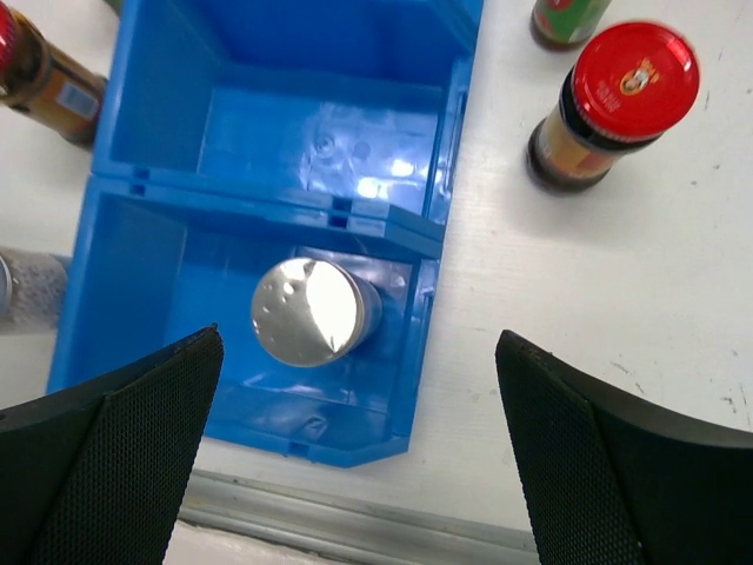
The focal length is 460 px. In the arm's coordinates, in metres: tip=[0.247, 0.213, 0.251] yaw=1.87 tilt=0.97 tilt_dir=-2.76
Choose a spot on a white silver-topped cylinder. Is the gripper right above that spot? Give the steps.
White silver-topped cylinder: pixel (314, 311)
Where the gripper would land: (399, 333)
Offset right in the picture ≈ -0.036 m
Offset up in the picture ≈ 0.012 m
Picture right, in the arm's axes = (cos(yaw), sin(yaw)) = (cos(1.87), sin(1.87)) = (-0.295, 0.956)
Picture up, in the arm's axes = (-sin(yaw), cos(yaw)) = (-0.956, -0.295)
Move = offset right · picture right + offset up · picture up = -0.036 · (-0.295, 0.956) + 0.012 · (-0.956, -0.295) = (-0.001, -0.038) m
Target = tip + move = (0.247, 0.213) + (-0.001, -0.038) = (0.246, 0.175) m
Distance to move = √((-0.001)² + (-0.038)²) = 0.038 m
Lined up (within 0.02 m)? 0.038 ≥ 0.02, so no
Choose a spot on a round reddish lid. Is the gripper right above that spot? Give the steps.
Round reddish lid: pixel (637, 77)
Where the gripper would land: (399, 333)
Offset right in the picture ≈ 0.136 m
Offset up in the picture ≈ 0.142 m
Picture right, in the arm's axes = (cos(yaw), sin(yaw)) = (cos(1.87), sin(1.87)) = (-0.295, 0.956)
Picture up, in the arm's axes = (-sin(yaw), cos(yaw)) = (-0.956, -0.295)
Move = offset right · picture right + offset up · picture up = 0.136 · (-0.295, 0.956) + 0.142 · (-0.956, -0.295) = (-0.176, 0.088) m
Target = tip + move = (0.247, 0.213) + (-0.176, 0.088) = (0.071, 0.301) m
Distance to move = √((-0.176)² + 0.088²) = 0.197 m
Lined up (within 0.02 m)? 0.197 ≥ 0.02, so no
